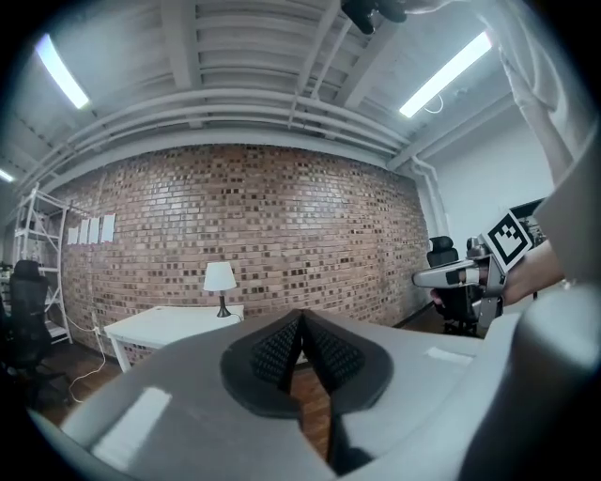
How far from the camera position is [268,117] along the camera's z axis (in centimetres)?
125.4

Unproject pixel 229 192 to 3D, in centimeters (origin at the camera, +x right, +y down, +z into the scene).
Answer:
(-66.4, -45.3, 122.6)

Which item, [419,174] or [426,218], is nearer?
[419,174]

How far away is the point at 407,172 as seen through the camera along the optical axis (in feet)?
7.00

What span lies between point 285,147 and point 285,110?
42.1cm

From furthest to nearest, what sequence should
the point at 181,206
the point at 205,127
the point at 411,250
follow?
the point at 411,250 → the point at 205,127 → the point at 181,206

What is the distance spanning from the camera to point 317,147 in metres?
1.62

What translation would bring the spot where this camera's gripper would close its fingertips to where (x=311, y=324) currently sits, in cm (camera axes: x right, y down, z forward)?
(0.0, 0.7, -1.7)

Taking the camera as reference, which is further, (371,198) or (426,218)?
(426,218)

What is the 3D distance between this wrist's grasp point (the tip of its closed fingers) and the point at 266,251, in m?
1.17

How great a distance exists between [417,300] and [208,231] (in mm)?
2887

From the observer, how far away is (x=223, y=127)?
1.31 m

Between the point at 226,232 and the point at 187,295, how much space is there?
651mm

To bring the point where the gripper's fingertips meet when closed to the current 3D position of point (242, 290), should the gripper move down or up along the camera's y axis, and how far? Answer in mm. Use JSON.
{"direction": "down", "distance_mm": 381}

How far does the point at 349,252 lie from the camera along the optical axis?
58.74 inches

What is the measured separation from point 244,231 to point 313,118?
54.66 inches

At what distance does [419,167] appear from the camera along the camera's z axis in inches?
73.74

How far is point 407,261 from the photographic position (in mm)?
1775

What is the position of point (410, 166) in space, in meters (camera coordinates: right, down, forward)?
(1.843, -1.217, 1.846)

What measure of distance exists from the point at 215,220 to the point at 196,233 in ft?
0.67

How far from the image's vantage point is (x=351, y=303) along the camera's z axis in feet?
4.58

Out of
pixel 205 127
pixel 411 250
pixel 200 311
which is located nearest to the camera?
pixel 200 311

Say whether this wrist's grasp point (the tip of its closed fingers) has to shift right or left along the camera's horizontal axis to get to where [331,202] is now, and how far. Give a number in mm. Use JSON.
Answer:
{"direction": "right", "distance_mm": 351}

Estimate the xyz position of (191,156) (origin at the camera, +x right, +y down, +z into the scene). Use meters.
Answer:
(-1.152, -0.887, 1.156)

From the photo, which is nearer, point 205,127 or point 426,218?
point 205,127

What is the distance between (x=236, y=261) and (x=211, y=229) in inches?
14.12

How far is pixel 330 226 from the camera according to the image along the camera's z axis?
4.826ft
